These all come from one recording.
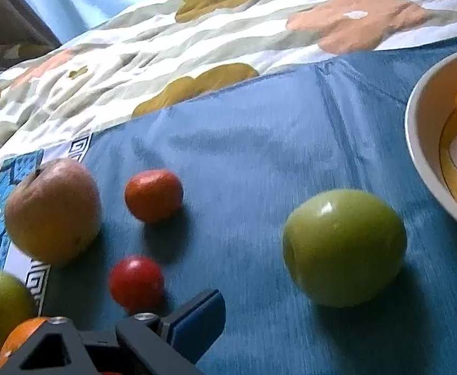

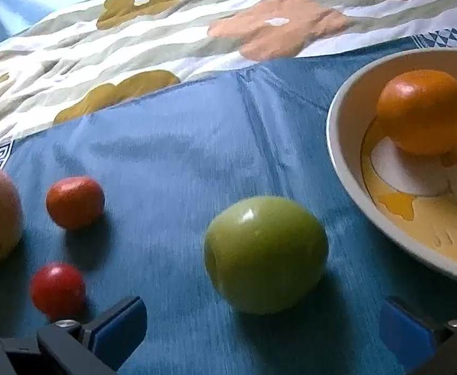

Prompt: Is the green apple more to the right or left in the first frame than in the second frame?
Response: right

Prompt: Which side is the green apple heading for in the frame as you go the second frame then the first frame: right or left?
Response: right

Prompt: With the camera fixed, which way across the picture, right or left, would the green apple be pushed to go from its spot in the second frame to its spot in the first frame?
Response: right

